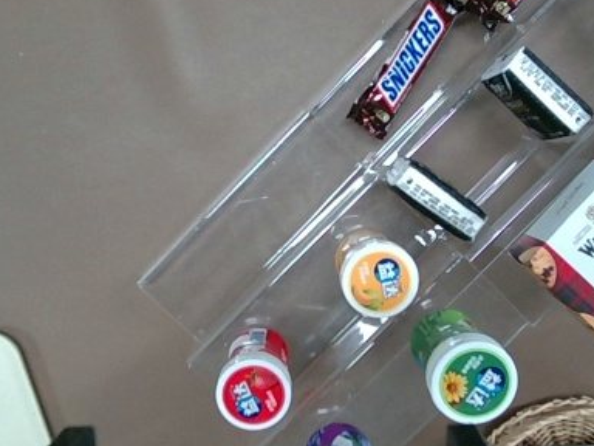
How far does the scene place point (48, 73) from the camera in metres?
0.56

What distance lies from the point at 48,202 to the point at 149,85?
14.2 cm

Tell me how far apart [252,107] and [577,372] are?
16.15 inches

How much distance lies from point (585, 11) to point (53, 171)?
51.1 centimetres

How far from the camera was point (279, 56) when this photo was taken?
564mm

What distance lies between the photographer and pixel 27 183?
0.57 metres

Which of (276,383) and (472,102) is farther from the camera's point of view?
(472,102)

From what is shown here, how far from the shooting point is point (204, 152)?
0.57 m

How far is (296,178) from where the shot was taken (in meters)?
0.57

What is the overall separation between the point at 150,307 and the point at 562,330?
0.40 metres

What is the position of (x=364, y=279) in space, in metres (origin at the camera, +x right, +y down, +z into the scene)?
(0.044, 0.037, 0.401)

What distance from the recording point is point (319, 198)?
0.57 metres

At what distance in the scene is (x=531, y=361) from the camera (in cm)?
60.3

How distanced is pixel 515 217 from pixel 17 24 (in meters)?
0.48

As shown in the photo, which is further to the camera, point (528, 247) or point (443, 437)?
point (443, 437)

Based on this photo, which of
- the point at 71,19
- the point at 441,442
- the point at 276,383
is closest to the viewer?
the point at 276,383

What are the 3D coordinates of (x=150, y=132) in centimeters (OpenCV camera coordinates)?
(-13.5, -8.4, 57.1)

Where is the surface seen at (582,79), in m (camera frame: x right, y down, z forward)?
(0.268, -0.135, 0.570)

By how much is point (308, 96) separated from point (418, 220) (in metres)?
0.15

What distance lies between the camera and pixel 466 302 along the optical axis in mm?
561

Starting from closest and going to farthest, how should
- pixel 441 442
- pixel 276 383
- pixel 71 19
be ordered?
pixel 276 383, pixel 71 19, pixel 441 442

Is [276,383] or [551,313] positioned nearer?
[276,383]

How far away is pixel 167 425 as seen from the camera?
1.977 ft
